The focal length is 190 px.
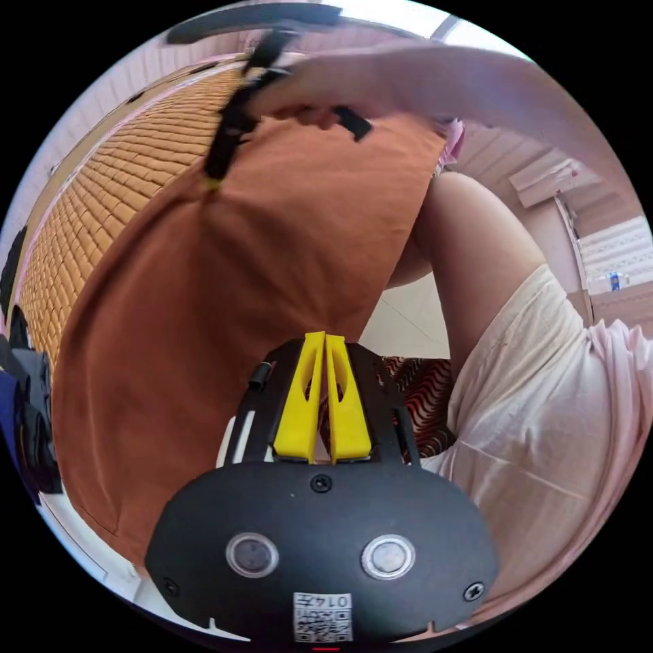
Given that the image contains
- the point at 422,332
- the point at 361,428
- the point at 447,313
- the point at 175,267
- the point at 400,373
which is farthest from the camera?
the point at 422,332

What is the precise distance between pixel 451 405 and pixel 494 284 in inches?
8.54

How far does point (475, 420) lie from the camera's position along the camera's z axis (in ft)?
0.693

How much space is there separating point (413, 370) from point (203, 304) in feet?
1.744

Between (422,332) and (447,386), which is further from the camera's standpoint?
(422,332)

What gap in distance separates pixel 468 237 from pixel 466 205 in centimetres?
7.8

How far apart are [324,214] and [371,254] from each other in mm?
74

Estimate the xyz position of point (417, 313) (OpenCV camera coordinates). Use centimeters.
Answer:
(55.5, -12.6, 111.5)

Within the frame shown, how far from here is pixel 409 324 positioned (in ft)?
3.584

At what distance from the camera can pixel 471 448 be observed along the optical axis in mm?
176

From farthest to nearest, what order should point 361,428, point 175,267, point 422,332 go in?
point 422,332
point 175,267
point 361,428

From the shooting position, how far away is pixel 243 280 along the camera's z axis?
7.24 inches

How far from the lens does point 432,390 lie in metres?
0.388

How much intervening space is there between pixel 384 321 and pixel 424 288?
15.90 inches

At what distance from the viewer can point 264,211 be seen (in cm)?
18.8

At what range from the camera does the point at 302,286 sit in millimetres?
199

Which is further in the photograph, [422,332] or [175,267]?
[422,332]

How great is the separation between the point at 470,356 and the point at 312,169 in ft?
1.199

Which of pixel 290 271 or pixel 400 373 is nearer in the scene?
pixel 290 271

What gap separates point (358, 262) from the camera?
211 mm

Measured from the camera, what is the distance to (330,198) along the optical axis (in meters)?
0.206

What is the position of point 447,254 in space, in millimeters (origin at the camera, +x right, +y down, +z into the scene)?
(232, -153, 313)

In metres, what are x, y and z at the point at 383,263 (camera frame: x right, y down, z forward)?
(0.069, -0.088, 0.225)
